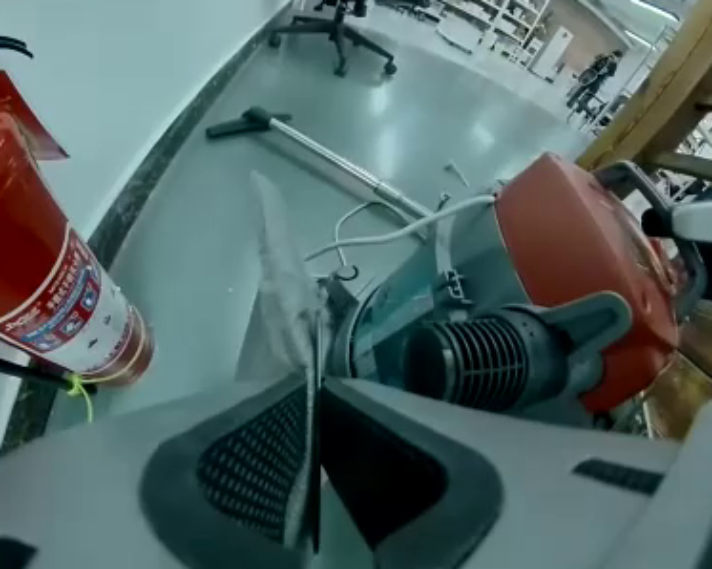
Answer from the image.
farther one between the surface at (188, 207) and the surface at (52, 216) ... the surface at (188, 207)
viewer distance to the surface at (357, 98) ... 103 centimetres
the surface at (453, 90) depth from viewpoint ... 154 centimetres
depth at the surface at (155, 94) ... 40 centimetres
camera-nearest of the surface at (359, 125) and the surface at (556, 207) ... the surface at (556, 207)
